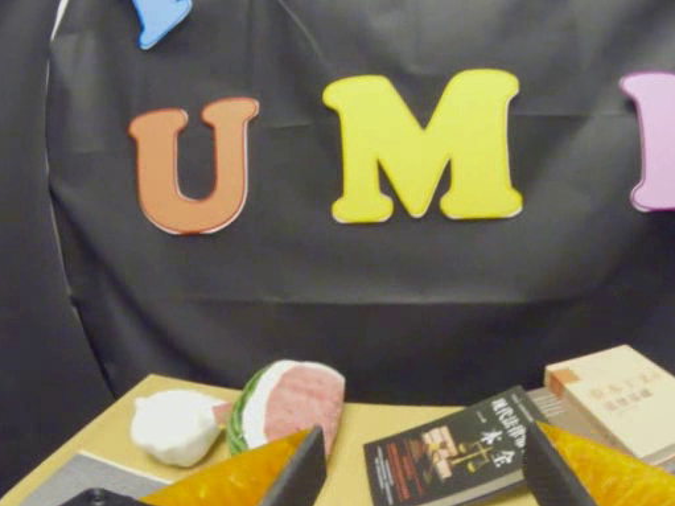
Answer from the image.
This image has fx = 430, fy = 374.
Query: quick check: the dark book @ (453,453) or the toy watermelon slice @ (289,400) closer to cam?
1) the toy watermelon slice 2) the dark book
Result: 2)
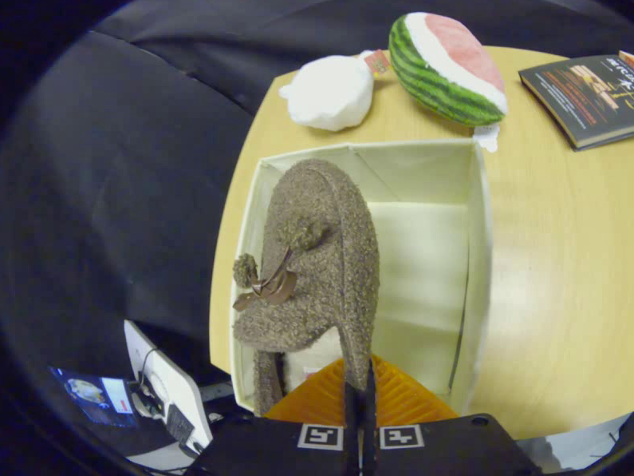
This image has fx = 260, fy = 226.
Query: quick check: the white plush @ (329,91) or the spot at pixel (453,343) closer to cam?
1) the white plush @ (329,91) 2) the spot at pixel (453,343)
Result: 2)
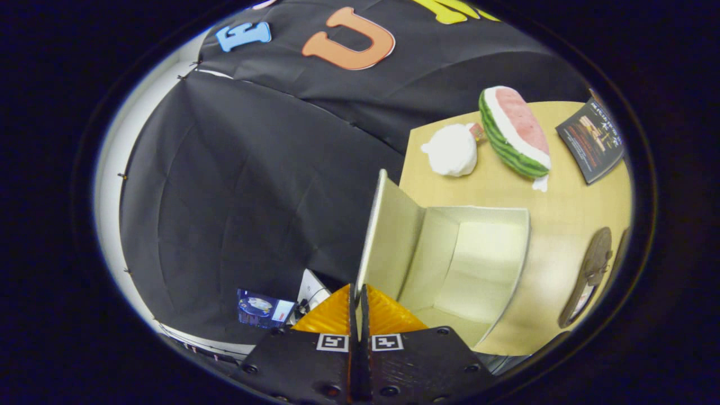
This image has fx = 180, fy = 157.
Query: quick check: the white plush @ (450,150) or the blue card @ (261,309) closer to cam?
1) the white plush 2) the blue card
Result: 1)
